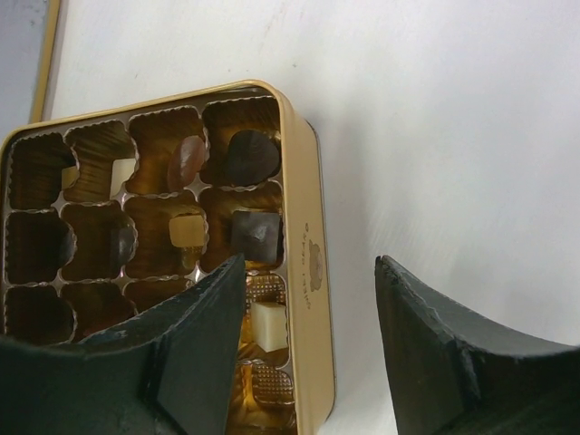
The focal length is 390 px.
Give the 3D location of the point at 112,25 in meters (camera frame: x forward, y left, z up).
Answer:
(0.292, 0.128, 0.140)

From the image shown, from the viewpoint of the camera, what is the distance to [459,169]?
20.4 centimetres

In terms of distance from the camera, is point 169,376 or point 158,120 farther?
point 158,120

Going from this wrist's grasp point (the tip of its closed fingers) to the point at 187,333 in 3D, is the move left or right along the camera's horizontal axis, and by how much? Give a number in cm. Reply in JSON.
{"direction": "left", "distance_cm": 2.8}

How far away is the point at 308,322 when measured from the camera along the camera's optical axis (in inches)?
7.41

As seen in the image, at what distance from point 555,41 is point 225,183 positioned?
18.7 cm

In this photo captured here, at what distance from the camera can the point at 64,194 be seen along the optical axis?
22.1 cm

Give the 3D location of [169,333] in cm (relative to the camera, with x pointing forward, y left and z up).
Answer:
(7.6, 2.3, -2.2)

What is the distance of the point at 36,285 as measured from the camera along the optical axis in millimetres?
233

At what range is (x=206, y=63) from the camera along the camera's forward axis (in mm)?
263

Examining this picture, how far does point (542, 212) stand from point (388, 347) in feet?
0.411

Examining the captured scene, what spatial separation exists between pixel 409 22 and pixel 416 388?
0.667 feet

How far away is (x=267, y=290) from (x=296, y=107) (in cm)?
11.1

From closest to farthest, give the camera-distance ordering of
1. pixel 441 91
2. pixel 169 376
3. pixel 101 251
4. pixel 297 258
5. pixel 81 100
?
pixel 169 376 < pixel 297 258 < pixel 441 91 < pixel 101 251 < pixel 81 100

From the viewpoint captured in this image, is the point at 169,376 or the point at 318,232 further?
the point at 318,232

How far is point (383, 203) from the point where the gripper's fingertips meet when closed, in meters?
0.085

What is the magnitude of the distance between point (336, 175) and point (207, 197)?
0.248ft

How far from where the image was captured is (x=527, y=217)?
19.1 cm

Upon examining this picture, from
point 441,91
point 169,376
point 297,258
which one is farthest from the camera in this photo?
point 441,91

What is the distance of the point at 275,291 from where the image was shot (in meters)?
0.206

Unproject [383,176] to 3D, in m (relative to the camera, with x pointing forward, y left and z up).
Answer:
(0.218, -0.053, 0.023)

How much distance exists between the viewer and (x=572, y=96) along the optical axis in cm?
18.8

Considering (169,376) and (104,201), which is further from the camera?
(104,201)

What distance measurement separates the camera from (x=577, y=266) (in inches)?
7.15

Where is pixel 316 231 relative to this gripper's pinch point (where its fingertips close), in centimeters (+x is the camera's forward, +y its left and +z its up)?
(6.1, -0.7, 1.0)

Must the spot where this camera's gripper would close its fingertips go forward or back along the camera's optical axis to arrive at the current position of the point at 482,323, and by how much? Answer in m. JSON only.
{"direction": "back", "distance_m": 0.068}
